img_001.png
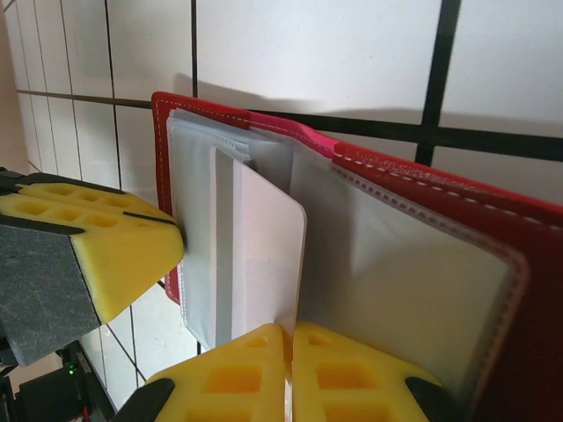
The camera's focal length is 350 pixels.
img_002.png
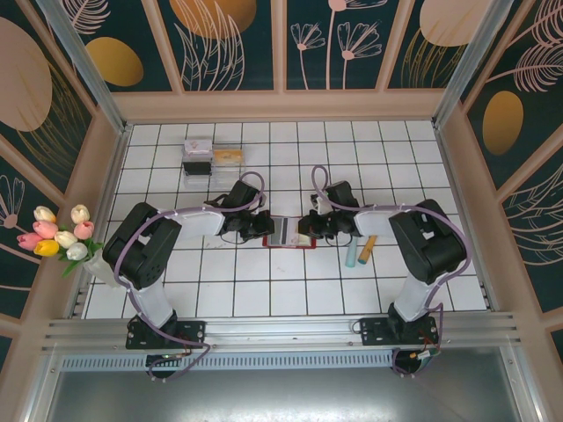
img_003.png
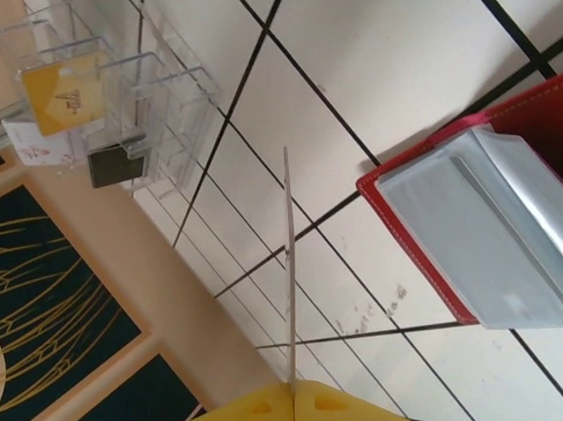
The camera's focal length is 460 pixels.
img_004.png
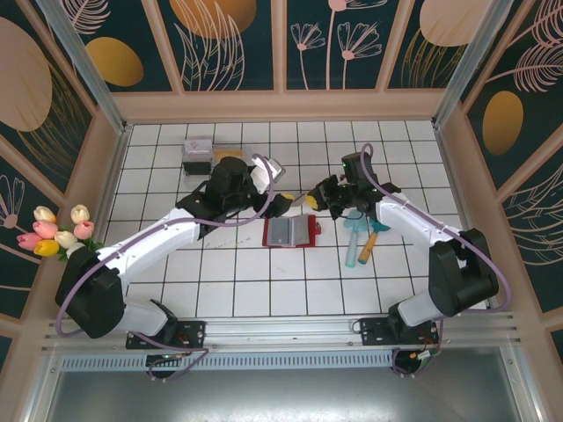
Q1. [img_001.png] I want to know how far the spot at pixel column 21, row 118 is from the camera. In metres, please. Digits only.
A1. 0.512

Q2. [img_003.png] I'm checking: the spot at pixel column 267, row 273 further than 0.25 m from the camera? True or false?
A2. true

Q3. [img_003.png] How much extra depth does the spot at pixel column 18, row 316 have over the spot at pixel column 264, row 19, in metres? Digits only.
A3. 0.431

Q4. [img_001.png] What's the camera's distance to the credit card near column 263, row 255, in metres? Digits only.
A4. 0.097

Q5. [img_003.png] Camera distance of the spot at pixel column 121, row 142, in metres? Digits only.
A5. 0.392

